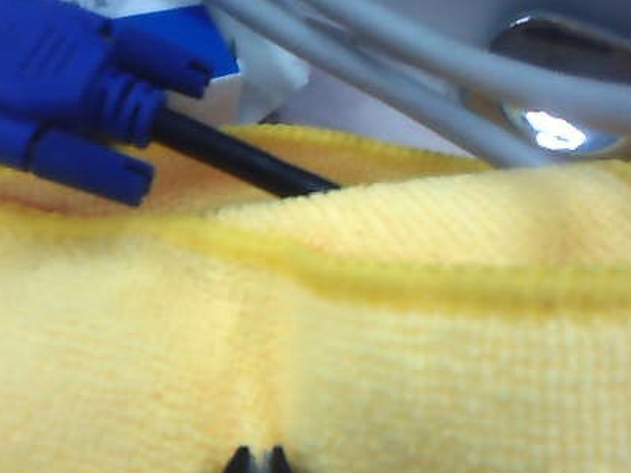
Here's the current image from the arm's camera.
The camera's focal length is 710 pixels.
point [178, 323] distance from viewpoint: 0.104 metres.
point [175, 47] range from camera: 0.124 metres.
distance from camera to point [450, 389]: 0.087 metres.
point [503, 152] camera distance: 0.129 metres.
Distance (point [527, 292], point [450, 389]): 0.015 metres.
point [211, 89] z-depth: 0.130 metres.
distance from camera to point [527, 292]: 0.087 metres.
